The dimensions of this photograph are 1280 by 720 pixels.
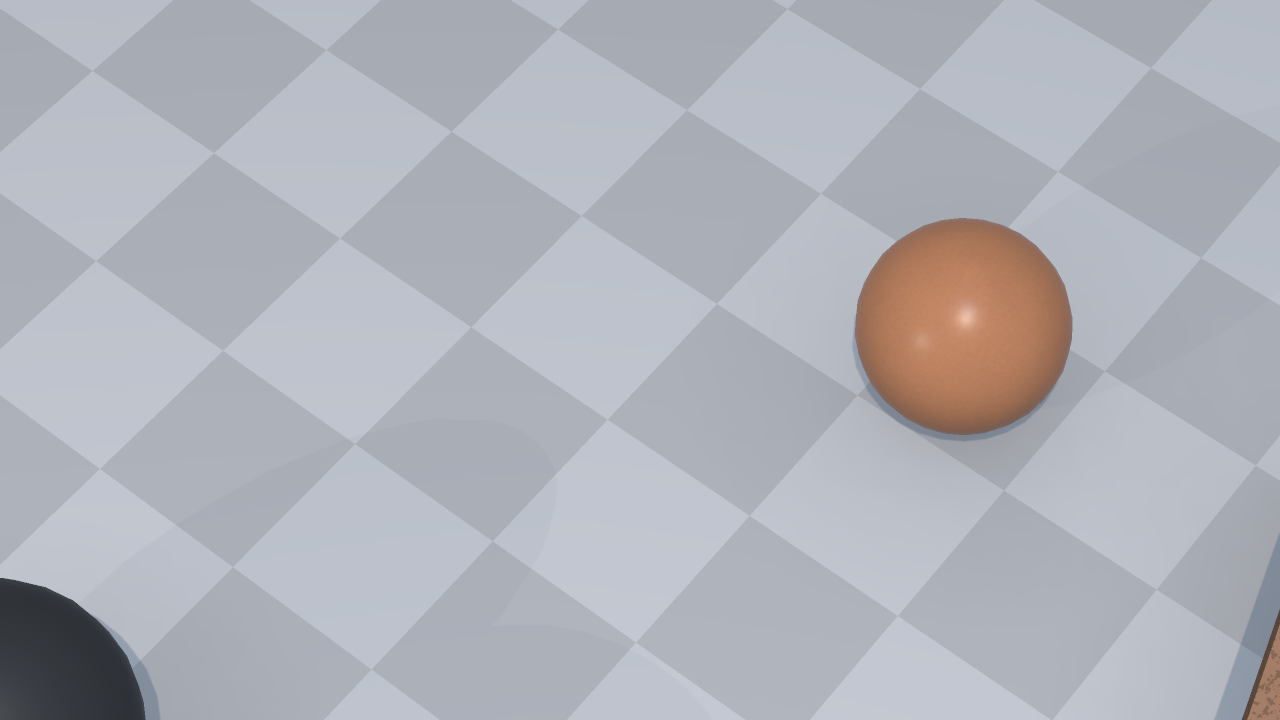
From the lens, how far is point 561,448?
607 millimetres

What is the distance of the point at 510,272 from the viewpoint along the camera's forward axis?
63.1cm

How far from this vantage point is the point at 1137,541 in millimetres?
595

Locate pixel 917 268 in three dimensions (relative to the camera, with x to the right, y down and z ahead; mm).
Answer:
(54, -18, 582)

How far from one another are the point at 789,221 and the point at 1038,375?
0.078 meters

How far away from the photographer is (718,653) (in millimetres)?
582

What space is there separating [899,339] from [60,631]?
168 millimetres

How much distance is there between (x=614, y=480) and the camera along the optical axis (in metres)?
0.603

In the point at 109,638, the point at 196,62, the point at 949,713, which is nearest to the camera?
the point at 109,638

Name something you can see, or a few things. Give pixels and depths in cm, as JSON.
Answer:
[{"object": "ball", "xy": [963, 326], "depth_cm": 57.6}]

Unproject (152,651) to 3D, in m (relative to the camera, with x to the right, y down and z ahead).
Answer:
(-0.094, 0.056, 0.582)

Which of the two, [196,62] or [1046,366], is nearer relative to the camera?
[1046,366]

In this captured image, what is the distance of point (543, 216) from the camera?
2.095ft

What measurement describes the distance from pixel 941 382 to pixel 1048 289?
2.8 centimetres

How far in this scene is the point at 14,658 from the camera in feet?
1.704

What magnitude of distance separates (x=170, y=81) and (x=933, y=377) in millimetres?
188

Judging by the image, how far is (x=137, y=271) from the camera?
0.631m

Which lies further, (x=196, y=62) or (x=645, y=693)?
(x=196, y=62)
